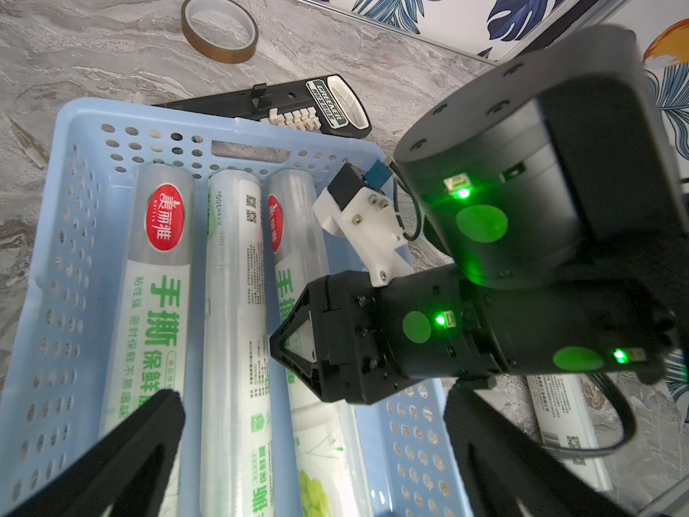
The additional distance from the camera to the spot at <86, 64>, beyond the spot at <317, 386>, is 0.074 metres.
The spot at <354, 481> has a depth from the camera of 0.207 metres.
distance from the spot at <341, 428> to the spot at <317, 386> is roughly 0.049 metres
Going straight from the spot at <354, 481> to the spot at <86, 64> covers 0.423 metres.
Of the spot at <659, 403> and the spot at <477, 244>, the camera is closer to the spot at <477, 244>.
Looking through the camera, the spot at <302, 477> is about 0.209 metres away.
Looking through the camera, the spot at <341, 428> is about 0.211 metres away.
